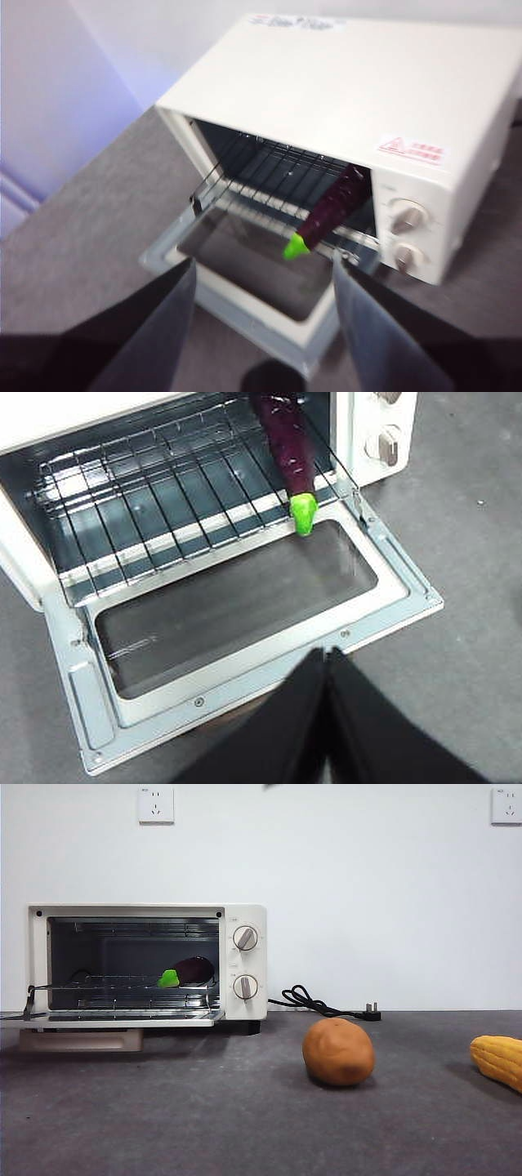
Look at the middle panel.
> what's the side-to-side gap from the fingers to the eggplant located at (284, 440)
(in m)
Left 0.035 meters.
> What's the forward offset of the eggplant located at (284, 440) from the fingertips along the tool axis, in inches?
16.0 inches.
